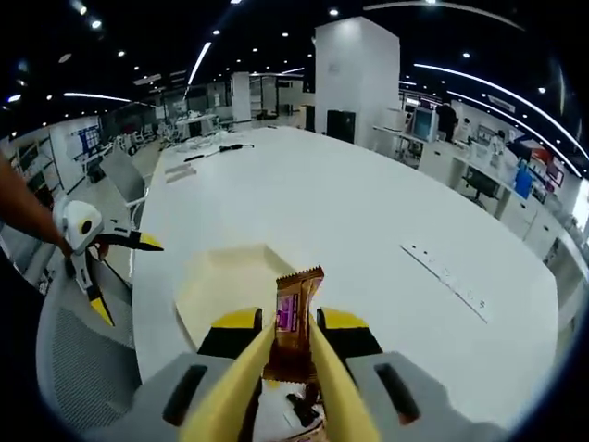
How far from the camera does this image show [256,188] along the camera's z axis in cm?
62.5

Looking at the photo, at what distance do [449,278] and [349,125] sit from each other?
8.637 feet

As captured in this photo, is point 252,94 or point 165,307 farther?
point 252,94

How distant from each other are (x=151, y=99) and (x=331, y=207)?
23.400 feet

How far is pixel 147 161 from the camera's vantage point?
371.0cm

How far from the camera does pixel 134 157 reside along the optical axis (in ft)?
13.558

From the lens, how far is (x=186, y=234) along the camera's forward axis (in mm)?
432

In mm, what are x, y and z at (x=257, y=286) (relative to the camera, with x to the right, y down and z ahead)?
(-62, 113, 318)

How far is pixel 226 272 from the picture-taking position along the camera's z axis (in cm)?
34.0

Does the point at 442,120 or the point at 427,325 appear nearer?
the point at 427,325

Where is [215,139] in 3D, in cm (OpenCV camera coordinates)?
(-58.0, -60.4, 127.0)

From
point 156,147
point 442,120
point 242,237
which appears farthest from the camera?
point 156,147

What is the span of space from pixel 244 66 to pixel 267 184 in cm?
644.2

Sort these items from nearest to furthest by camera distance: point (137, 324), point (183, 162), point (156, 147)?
point (137, 324), point (183, 162), point (156, 147)

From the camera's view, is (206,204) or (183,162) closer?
(206,204)

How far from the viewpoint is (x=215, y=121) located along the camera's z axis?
4.671m

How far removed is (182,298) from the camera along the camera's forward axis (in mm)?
268

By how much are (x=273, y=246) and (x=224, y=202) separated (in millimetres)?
246

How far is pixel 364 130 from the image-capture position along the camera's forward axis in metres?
2.522

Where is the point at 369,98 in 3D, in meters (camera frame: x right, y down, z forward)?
(1.087, -1.778, 2.288)

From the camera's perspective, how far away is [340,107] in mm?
2585

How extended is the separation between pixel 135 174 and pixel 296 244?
1605mm

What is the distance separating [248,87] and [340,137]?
14.631 feet
